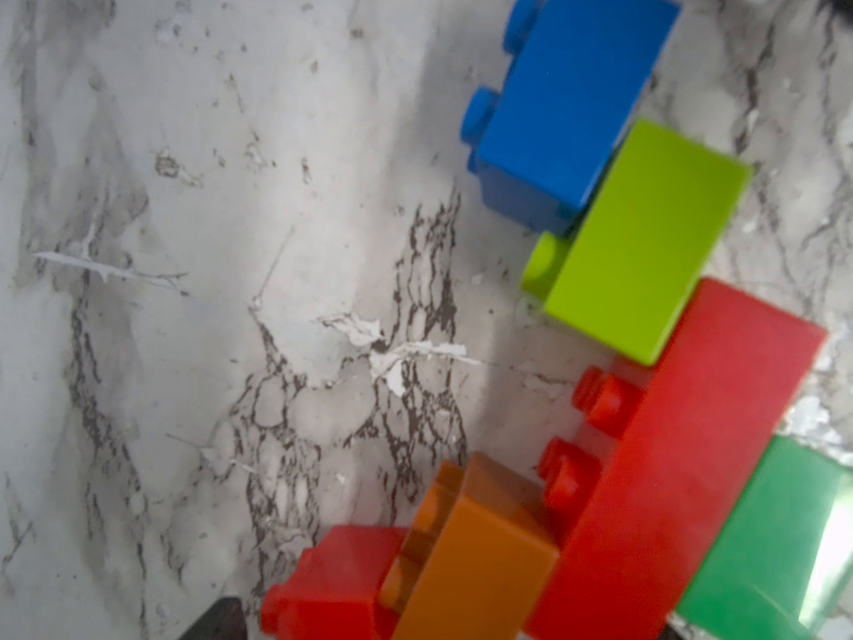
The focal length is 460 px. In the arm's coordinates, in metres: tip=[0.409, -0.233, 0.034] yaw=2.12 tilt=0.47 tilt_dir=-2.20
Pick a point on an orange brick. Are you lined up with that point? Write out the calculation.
Orange brick: pixel (479, 552)
Where the gripper would land: (424, 617)
Gap right in the picture: about 0.013 m
Gap up in the picture: about 0.020 m
Picture right, in the arm's axes = (cos(yaw), sin(yaw)) = (cos(2.12), sin(2.12)) = (-0.522, 0.853)
Picture up, in the arm's axes = (-sin(yaw), cos(yaw)) = (-0.853, -0.522)
Move = gap right * picture right + gap up * picture up = 0.013 * (-0.522, 0.853) + 0.020 * (-0.853, -0.522) = (-0.024, 0.001) m
Goal = tip + move = (0.409, -0.233) + (-0.024, 0.001) = (0.385, -0.232) m
Length of the move = sqrt((-0.024)^2 + 0.001^2) = 0.024 m
Lined up (within 0.02 m)? 0.024 >= 0.02, so no
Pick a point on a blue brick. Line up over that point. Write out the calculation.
Blue brick: pixel (534, 140)
Where the gripper would land: (424, 617)
Gap right in the picture: about 0.021 m
Gap up in the picture: about 0.084 m
Picture right, in the arm's axes = (cos(yaw), sin(yaw)) = (cos(2.12), sin(2.12)) = (-0.522, 0.853)
Picture up, in the arm's axes = (-sin(yaw), cos(yaw)) = (-0.853, -0.522)
Move = gap right * picture right + gap up * picture up = 0.021 * (-0.522, 0.853) + 0.084 * (-0.853, -0.522) = (-0.083, -0.026) m
Goal = tip + move = (0.409, -0.233) + (-0.083, -0.026) = (0.326, -0.259) m
Length of the move = sqrt((-0.083)^2 + (-0.026)^2) = 0.087 m
Lined up before moving (within 0.02 m)? 0.087 >= 0.02, so no
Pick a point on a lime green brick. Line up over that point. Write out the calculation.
Lime green brick: pixel (616, 279)
Where the gripper would land: (424, 617)
Gap right in the picture: about 0.034 m
Gap up in the picture: about 0.063 m
Picture right, in the arm's axes = (cos(yaw), sin(yaw)) = (cos(2.12), sin(2.12)) = (-0.522, 0.853)
Picture up, in the arm's axes = (-sin(yaw), cos(yaw)) = (-0.853, -0.522)
Move = gap right * picture right + gap up * picture up = 0.034 * (-0.522, 0.853) + 0.063 * (-0.853, -0.522) = (-0.071, -0.004) m
Goal = tip + move = (0.409, -0.233) + (-0.071, -0.004) = (0.338, -0.237) m
Length of the move = sqrt((-0.071)^2 + (-0.004)^2) = 0.071 m
Lined up before moving (within 0.02 m)? 0.071 >= 0.02, so no
